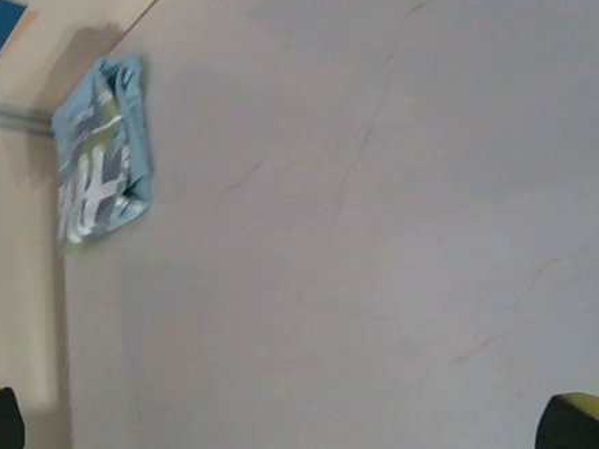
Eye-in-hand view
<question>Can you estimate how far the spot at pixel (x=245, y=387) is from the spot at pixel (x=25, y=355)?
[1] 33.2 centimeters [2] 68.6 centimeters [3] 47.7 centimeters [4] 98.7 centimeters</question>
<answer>3</answer>
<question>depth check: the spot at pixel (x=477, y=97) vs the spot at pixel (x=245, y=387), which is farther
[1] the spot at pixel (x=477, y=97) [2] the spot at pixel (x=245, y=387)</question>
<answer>2</answer>
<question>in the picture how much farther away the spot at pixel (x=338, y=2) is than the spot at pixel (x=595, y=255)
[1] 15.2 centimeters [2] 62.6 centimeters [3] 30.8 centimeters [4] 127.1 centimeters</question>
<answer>1</answer>
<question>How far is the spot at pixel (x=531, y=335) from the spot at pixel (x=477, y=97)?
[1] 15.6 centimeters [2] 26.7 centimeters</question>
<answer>1</answer>
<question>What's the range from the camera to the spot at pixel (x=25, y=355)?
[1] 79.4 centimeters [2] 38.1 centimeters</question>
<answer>1</answer>
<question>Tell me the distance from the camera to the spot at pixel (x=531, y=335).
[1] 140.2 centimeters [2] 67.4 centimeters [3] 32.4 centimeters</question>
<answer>3</answer>
